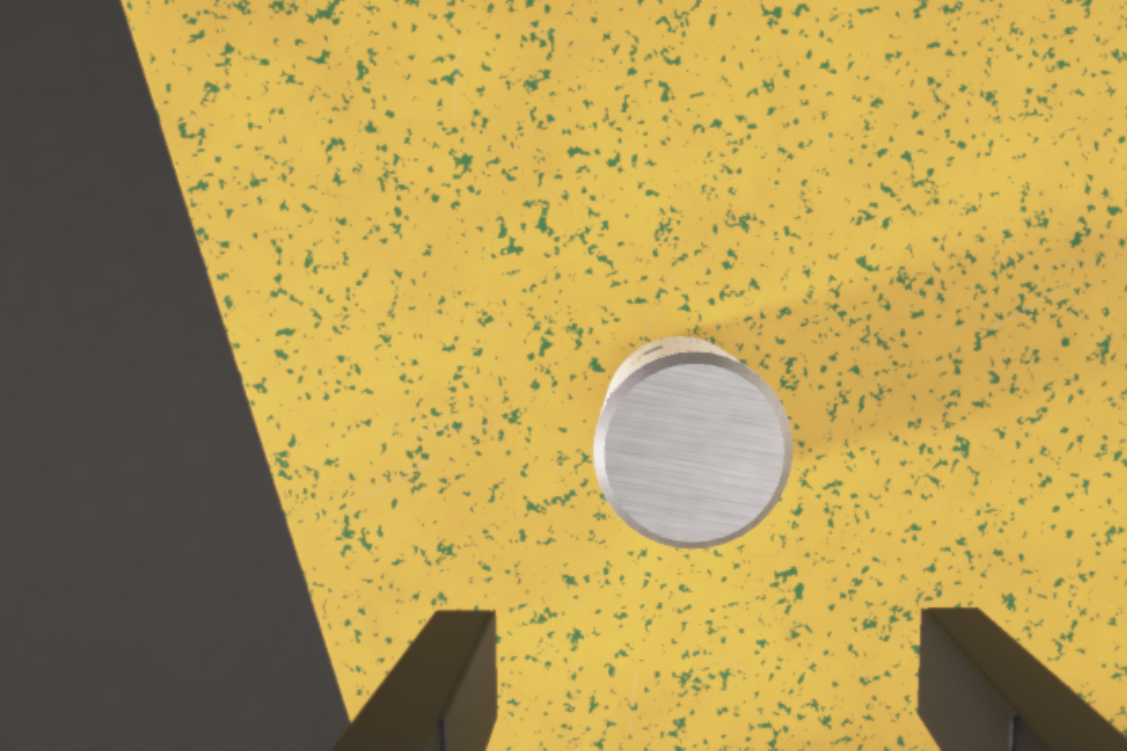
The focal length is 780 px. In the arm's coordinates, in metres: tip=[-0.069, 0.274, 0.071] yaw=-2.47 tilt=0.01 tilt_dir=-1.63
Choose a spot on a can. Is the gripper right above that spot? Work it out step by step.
Can: at (690, 444)
Going straight down, the gripper lands at: (669, 450)
Error right in the picture ≈ 0.008 m
Error up in the picture ≈ 0.002 m
Picture right, in the arm's axes = (cos(yaw), sin(yaw)) = (cos(-2.47), sin(-2.47)) = (-0.783, -0.622)
Picture up, in the arm's axes = (-sin(yaw), cos(yaw)) = (0.622, -0.783)
Move = error right · picture right + error up · picture up = 0.008 · (-0.783, -0.622) + 0.002 · (0.622, -0.783) = (-0.005, -0.007) m
New position = tip + move = (-0.069, 0.274) + (-0.005, -0.007) = (-0.074, 0.267) m
Length of the move = √((-0.005)² + (-0.007)²) = 0.009 m
Lined up (within 0.02 m)? 0.009 < 0.02, so yes
